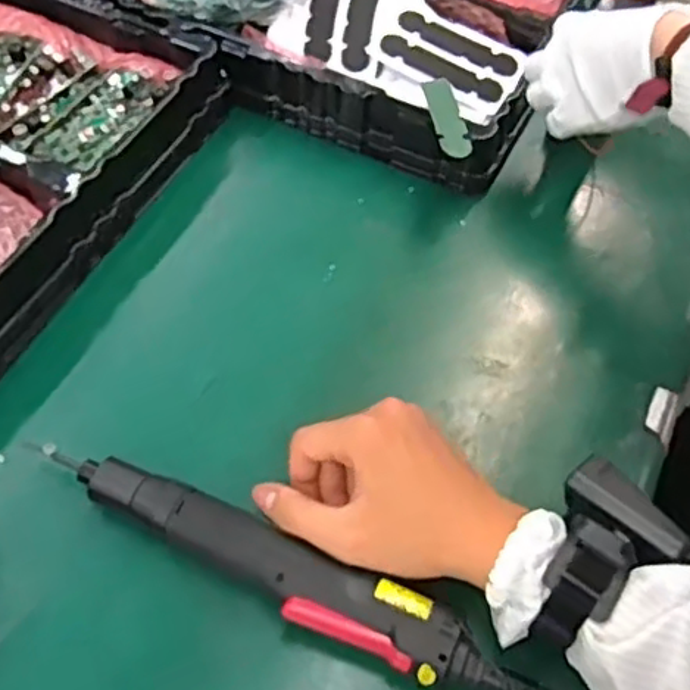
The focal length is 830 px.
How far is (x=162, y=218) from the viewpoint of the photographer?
2.019 ft

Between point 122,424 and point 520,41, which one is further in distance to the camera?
point 520,41

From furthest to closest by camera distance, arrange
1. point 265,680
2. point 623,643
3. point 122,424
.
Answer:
1. point 122,424
2. point 265,680
3. point 623,643

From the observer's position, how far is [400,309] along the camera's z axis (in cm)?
58.3

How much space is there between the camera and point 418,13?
2.232ft

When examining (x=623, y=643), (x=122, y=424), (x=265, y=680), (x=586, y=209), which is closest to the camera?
(x=623, y=643)

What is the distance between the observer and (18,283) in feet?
1.744

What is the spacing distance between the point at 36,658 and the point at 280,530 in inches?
5.35

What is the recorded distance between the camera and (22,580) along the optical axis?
0.471 metres

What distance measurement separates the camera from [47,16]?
65.3cm

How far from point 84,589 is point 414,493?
18.4 cm

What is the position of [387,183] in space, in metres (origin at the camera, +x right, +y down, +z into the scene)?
(0.034, -0.128, 0.644)

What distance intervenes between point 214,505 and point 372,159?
0.316 m

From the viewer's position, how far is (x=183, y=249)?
23.90 inches

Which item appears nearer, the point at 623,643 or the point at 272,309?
the point at 623,643

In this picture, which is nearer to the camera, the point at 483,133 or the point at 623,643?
the point at 623,643

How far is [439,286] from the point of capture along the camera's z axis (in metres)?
0.591

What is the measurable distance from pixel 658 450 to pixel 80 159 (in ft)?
1.443

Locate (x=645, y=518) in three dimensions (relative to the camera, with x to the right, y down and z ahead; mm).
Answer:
(159, 90, 446)

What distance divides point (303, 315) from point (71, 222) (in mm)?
166

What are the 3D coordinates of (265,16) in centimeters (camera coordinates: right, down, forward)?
(-6.6, -27.2, 66.8)

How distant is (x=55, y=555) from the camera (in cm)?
47.7

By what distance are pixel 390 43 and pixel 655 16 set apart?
0.733 feet
